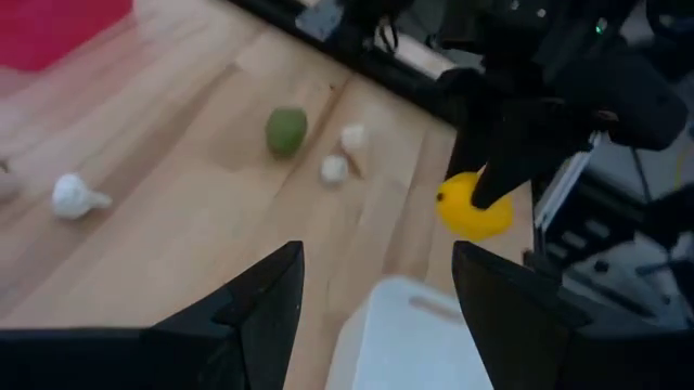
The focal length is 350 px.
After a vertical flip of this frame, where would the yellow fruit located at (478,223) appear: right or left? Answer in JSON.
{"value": "right"}

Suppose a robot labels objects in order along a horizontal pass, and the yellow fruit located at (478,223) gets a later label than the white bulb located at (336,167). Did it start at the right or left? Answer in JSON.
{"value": "left"}

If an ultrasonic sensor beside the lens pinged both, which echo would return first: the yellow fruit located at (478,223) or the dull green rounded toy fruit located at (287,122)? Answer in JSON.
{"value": "the yellow fruit"}

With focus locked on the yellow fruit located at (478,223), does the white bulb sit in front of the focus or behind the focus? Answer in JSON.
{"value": "behind the focus"}

